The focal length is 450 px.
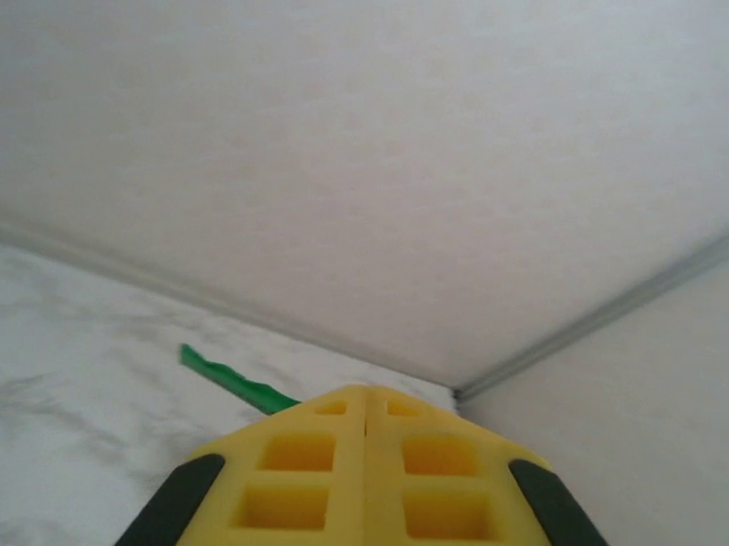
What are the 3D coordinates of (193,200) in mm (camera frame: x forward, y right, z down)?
(603, -231, -96)

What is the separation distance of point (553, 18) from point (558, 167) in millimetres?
212

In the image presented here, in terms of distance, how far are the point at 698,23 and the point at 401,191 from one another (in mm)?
381

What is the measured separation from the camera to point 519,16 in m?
0.46

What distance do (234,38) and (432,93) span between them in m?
0.23

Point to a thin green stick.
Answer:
(234, 381)

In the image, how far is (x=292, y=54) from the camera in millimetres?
471

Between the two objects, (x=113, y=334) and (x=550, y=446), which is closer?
(x=113, y=334)

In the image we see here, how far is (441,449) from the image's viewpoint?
0.235ft

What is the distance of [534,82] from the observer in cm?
52.1

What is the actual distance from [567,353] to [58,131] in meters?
0.99

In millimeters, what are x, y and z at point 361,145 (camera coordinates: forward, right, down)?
(563, -2, -159)

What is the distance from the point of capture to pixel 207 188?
59.1 centimetres

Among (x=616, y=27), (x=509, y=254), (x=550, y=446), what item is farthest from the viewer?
(x=550, y=446)

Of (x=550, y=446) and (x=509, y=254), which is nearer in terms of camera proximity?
(x=509, y=254)

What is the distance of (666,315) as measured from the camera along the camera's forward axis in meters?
0.85

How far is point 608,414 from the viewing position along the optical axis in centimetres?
86.4

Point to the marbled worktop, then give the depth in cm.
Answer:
(80,364), 56.0 cm

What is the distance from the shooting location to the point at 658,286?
85.7cm
